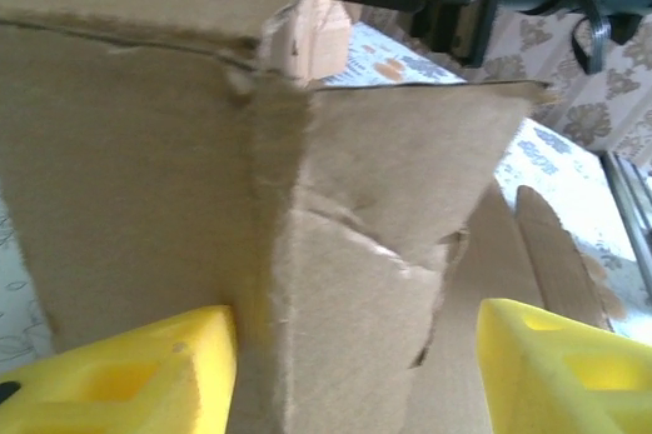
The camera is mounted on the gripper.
How far forward is the box near (132, 135), measured from the fingertips along where the gripper points?
5 millimeters

Sideways distance, fingertips to the box near (132, 135)?
A. 38 millimeters right B. 38 millimeters left
B

